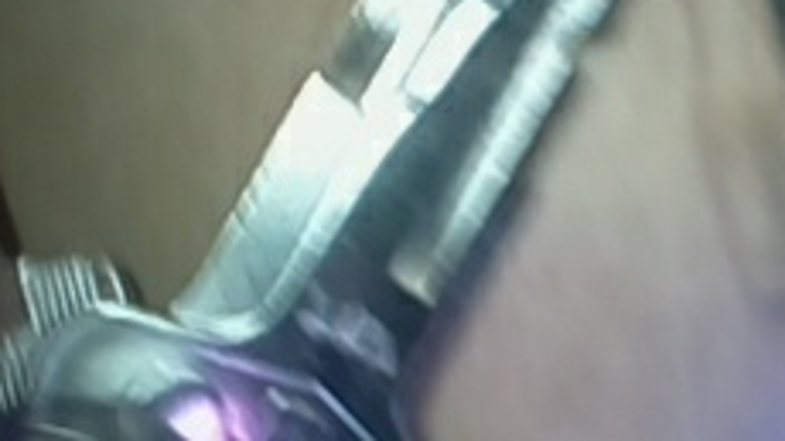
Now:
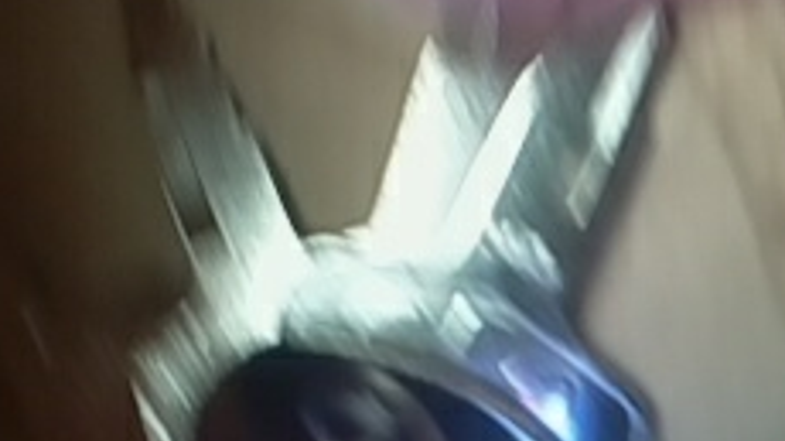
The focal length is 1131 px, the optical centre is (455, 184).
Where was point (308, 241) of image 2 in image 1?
moved
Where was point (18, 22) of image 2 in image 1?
out of view
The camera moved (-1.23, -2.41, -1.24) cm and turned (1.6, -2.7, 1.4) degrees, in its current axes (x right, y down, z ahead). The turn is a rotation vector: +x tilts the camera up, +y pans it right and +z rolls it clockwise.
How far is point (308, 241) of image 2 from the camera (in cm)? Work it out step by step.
Same point in image 1: it moved, so can't triangulate
Depth ≈ 9.7 cm
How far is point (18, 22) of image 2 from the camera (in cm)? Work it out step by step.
Same point in image 1: out of view, so can't triangulate
Depth ≈ 10.7 cm
